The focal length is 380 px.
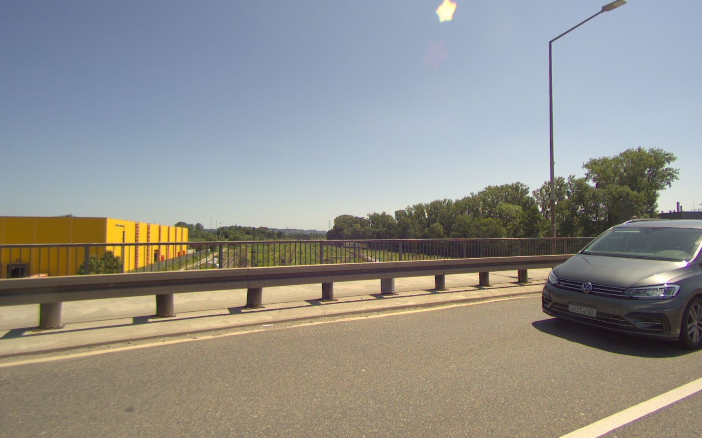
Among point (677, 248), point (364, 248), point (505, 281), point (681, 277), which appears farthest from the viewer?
point (364, 248)

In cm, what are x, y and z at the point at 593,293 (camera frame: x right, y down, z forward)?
(348, 103, 537)

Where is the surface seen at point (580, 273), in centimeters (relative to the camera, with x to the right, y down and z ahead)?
(341, 78, 558)

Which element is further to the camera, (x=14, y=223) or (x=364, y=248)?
(x=14, y=223)

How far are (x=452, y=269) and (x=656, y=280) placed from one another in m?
3.55

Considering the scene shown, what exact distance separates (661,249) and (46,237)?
98471 mm

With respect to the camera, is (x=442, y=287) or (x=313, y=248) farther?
(x=313, y=248)

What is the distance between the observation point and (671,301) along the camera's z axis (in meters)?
4.73

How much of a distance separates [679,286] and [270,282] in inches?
224

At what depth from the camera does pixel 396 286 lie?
8385 millimetres

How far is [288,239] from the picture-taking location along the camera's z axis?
9.38m

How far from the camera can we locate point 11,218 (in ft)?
251

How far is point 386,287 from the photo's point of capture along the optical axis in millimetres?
7385

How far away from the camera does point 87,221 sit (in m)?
80.0

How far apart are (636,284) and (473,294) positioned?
2.86 metres

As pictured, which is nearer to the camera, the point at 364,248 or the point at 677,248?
the point at 677,248

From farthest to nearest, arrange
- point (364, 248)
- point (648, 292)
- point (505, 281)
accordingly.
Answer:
point (364, 248), point (505, 281), point (648, 292)

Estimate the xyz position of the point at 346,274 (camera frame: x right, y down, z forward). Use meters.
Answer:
(-0.07, 0.95, 6.66)

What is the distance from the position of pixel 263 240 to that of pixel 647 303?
23.9ft

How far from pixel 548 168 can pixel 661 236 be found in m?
8.60

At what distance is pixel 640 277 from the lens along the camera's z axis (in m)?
5.07

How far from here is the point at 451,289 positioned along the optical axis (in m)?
7.92

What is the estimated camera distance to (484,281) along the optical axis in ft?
28.3
